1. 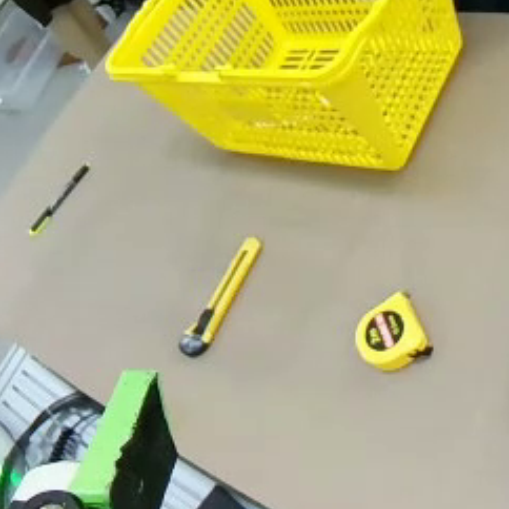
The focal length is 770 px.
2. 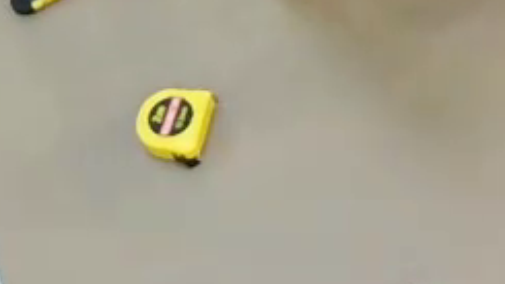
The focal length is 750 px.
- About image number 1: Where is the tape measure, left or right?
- right
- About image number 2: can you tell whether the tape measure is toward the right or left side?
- left
